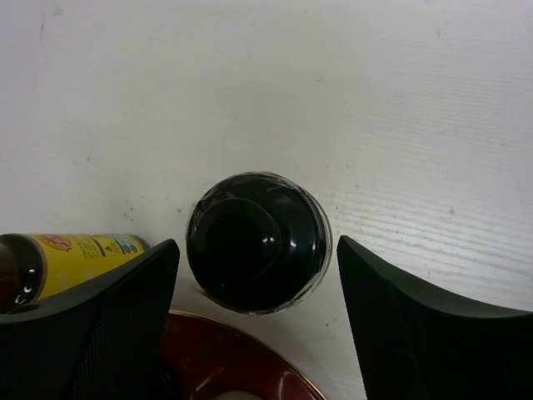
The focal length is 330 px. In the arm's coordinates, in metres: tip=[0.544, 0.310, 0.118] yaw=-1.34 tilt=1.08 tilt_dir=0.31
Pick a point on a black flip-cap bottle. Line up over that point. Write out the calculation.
Black flip-cap bottle: at (260, 239)
Going straight down, the gripper lands at: (256, 245)
Error right in the picture: about 0.011 m
Error up in the picture: about -0.003 m
Picture right, in the arm's axes = (cos(yaw), sin(yaw)) = (cos(-1.34), sin(-1.34)) = (0.229, -0.973)
Picture up, in the arm's axes = (-sin(yaw), cos(yaw)) = (0.973, 0.229)
Move = error right * picture right + error up * picture up = 0.011 * (0.229, -0.973) + (-0.003) * (0.973, 0.229) = (0.000, -0.011) m
Target = tip + move = (0.544, 0.310) + (0.000, -0.011) = (0.544, 0.299) m
Length of the move = sqrt(0.000^2 + (-0.011)^2) = 0.011 m
Lined up to begin with (within 0.02 m)? 0.011 < 0.02, so yes
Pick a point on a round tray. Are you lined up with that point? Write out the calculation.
Round tray: at (215, 358)
Going straight down, the gripper lands at: (256, 245)
Error right in the picture: about -0.045 m
Error up in the picture: about -0.071 m
Picture right, in the arm's axes = (cos(yaw), sin(yaw)) = (cos(-1.34), sin(-1.34)) = (0.229, -0.973)
Picture up, in the arm's axes = (-sin(yaw), cos(yaw)) = (0.973, 0.229)
Move = error right * picture right + error up * picture up = -0.045 * (0.229, -0.973) + (-0.071) * (0.973, 0.229) = (-0.079, 0.028) m
Target = tip + move = (0.544, 0.310) + (-0.079, 0.028) = (0.465, 0.338) m
Length of the move = sqrt((-0.079)^2 + 0.028^2) = 0.084 m
Lined up (within 0.02 m)? 0.084 >= 0.02, so no
